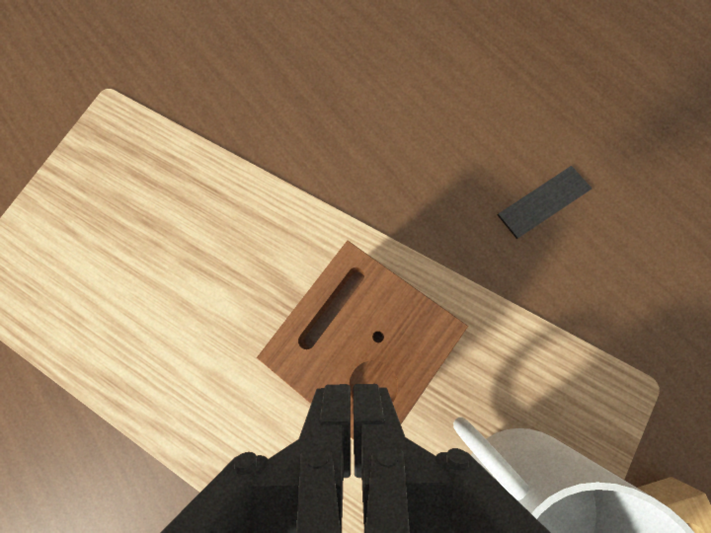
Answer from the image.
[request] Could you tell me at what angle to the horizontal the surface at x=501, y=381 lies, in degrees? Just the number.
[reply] 0
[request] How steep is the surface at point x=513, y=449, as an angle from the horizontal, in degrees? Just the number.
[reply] 90
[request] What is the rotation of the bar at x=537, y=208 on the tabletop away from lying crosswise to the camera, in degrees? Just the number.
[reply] 33
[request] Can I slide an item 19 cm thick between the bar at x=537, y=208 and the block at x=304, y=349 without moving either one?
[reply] no
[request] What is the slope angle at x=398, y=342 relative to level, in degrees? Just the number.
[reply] 0
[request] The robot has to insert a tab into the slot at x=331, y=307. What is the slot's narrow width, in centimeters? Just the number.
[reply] 1
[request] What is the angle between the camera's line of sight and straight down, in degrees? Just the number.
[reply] 12
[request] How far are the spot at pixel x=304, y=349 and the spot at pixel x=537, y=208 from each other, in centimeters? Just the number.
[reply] 22
